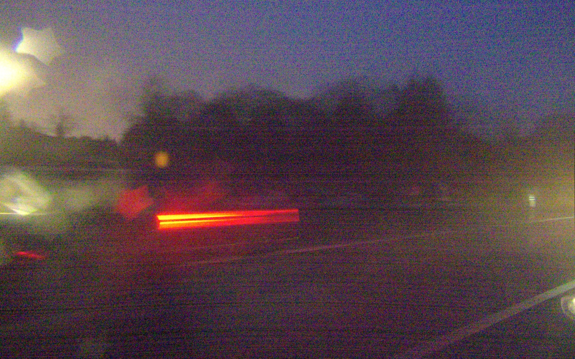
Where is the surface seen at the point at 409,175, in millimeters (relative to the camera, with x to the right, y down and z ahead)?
(10041, -521, 24684)

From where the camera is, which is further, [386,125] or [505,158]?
[505,158]

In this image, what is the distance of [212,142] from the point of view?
26.5m

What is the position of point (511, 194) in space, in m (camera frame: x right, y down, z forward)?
(18.00, 0.99, 23.88)

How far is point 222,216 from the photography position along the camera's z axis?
3391mm

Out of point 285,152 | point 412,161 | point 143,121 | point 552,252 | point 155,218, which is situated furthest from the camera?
point 143,121

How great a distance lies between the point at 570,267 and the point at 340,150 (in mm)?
19572

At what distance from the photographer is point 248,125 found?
91.3ft

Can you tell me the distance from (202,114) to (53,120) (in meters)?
52.3

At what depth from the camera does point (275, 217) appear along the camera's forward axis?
380cm

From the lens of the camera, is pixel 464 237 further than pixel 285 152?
No

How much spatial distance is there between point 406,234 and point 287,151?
16.3m

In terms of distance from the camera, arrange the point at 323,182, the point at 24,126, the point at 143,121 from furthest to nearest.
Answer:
the point at 24,126
the point at 143,121
the point at 323,182

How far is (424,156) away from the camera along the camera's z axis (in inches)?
1084

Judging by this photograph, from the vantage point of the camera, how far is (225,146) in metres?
25.9

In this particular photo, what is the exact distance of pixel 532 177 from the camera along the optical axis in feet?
110

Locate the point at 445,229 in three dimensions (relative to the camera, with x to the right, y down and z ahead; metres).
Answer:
(5.05, 1.47, 9.57)

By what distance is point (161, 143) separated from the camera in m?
29.1

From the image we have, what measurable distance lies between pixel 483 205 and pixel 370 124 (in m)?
11.6

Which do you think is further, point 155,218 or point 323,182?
point 323,182

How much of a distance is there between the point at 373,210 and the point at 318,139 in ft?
29.5

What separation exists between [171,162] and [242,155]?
7.18 m

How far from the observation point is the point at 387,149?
26.1 metres
